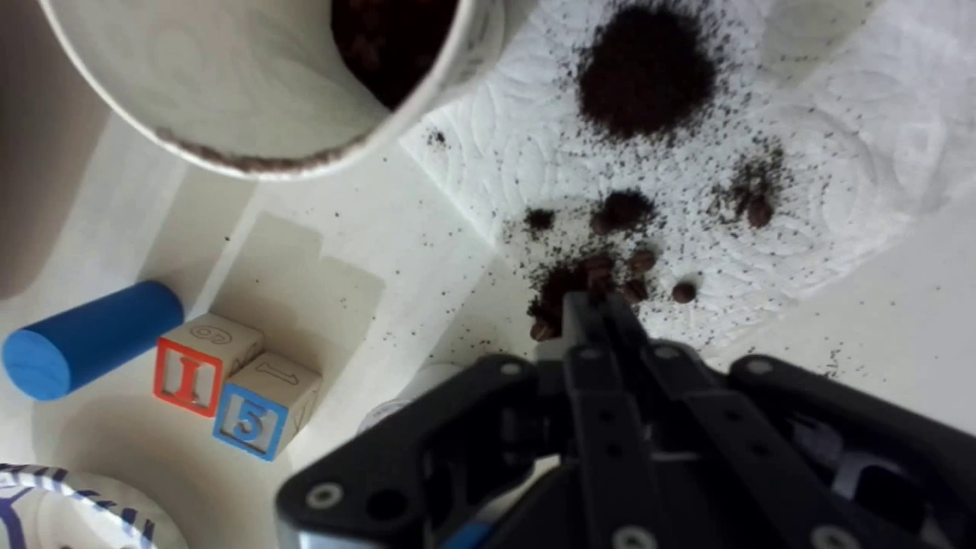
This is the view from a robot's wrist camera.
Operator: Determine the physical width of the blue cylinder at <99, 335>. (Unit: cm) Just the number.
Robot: 2.8
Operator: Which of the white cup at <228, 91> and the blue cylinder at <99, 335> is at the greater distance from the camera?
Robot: blue cylinder
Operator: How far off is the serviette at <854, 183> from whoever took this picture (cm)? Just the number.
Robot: 19.5
